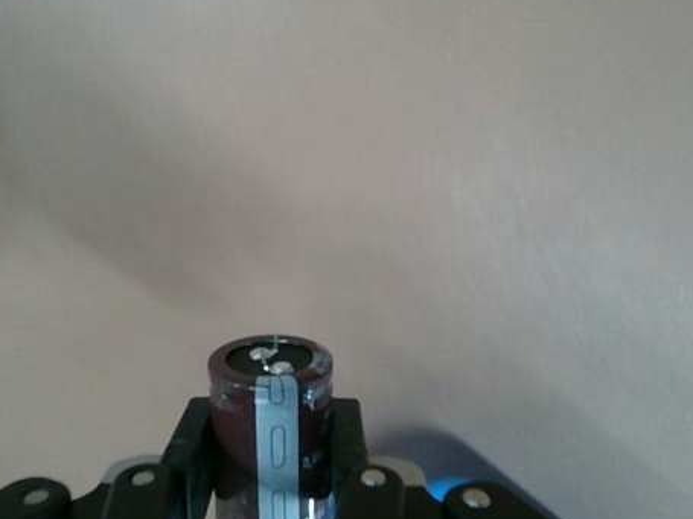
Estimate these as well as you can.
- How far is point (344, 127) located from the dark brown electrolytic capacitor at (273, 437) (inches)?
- 5.5 in.
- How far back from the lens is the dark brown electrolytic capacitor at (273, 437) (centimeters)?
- 13.2 cm.
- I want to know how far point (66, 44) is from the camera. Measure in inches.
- 8.8 in.
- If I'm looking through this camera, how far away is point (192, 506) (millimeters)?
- 130 mm.
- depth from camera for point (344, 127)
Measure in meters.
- 0.236 m.
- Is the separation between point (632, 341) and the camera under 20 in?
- Yep.
